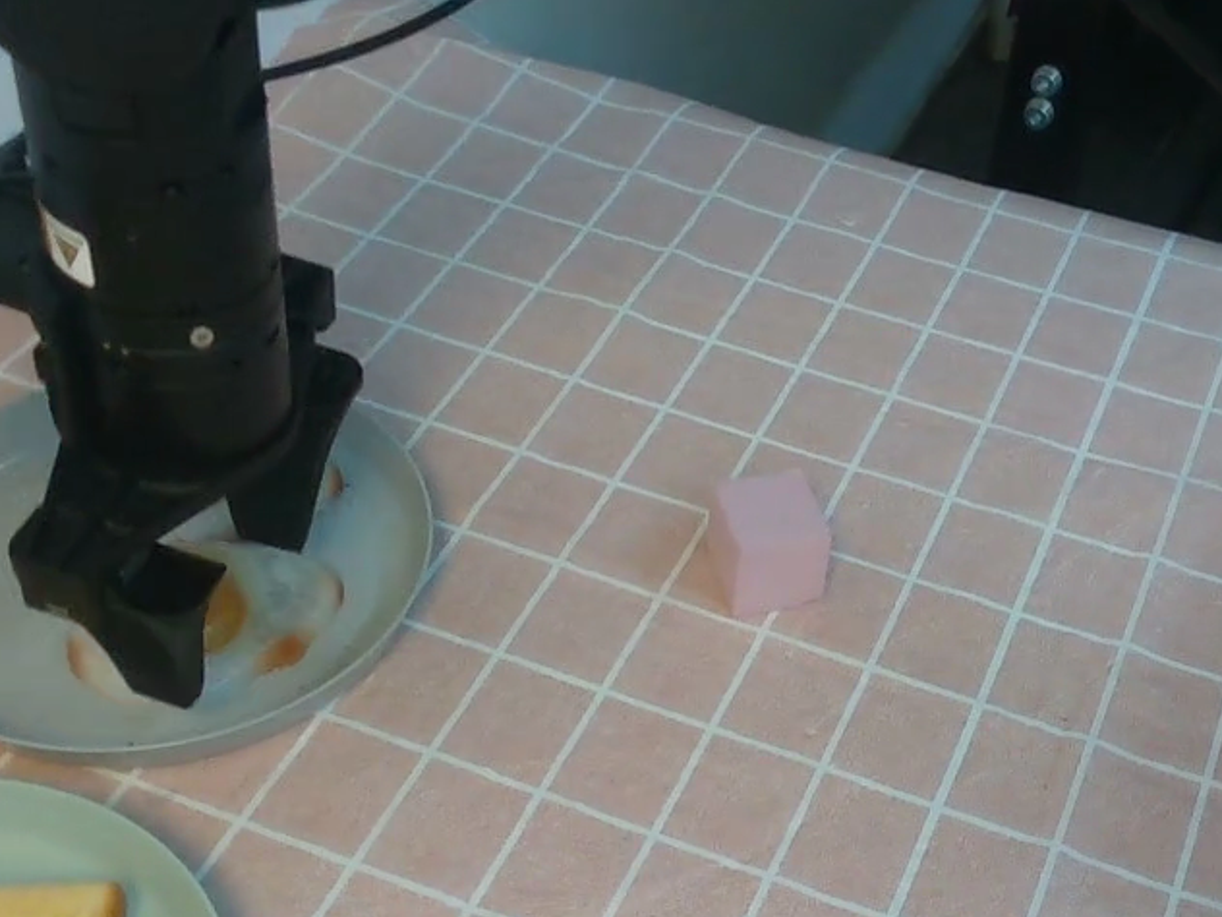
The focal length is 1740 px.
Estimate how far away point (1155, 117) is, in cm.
97.9
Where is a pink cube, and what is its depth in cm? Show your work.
Location: (766, 513)
Opposite edges: (749, 478), (789, 607)
Span in the image = √((789 - 749)² + (607 - 478)²) = 135 px
True span ≈ 5.1 cm
Depth = focal length · true span / span in the image = 1740 · 5.1 / 135 = 65.7 cm
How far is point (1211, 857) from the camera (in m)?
0.588
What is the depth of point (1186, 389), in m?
0.765
